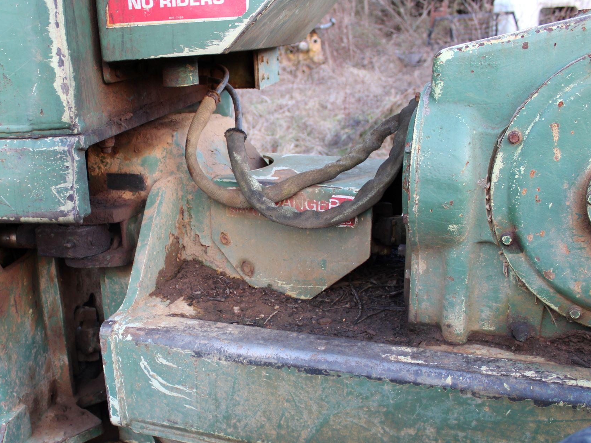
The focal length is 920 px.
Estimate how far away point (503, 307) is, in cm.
142.2
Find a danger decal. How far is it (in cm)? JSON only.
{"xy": [301, 206], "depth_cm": 165.7}
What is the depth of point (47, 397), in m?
1.909
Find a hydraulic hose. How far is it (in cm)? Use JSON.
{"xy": [285, 183], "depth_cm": 163.4}
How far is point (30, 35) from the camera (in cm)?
142.9
